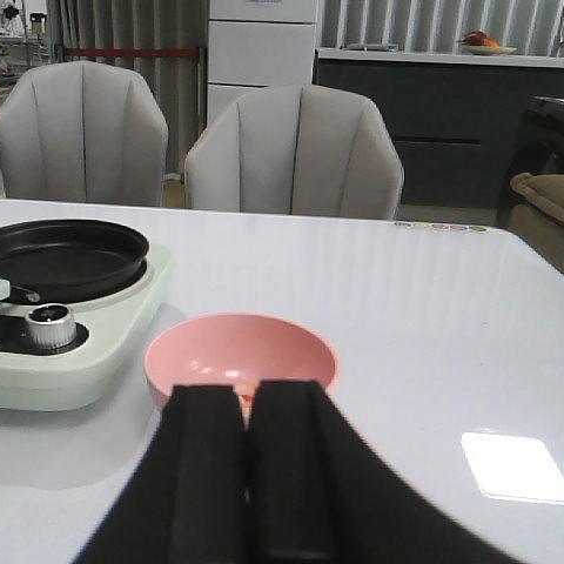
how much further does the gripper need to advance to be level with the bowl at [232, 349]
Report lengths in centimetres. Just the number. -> 29.3
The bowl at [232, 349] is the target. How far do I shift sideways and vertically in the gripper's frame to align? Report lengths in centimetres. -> 0.6 left; 14.1 down
